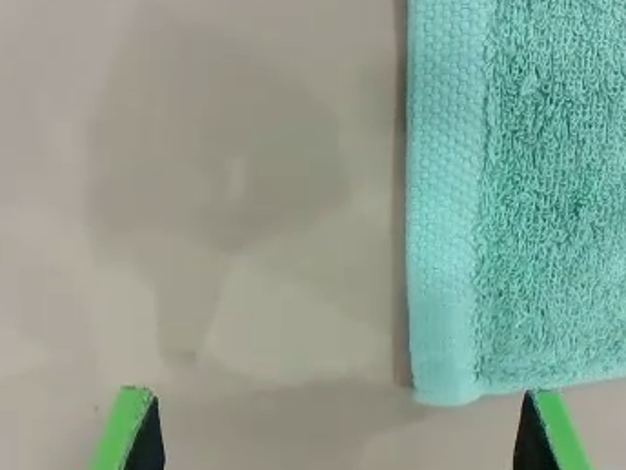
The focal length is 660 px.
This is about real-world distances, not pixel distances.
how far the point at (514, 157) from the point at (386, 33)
4.1cm.
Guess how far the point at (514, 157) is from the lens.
14.8cm.
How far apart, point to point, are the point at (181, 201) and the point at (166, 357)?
4.1cm.
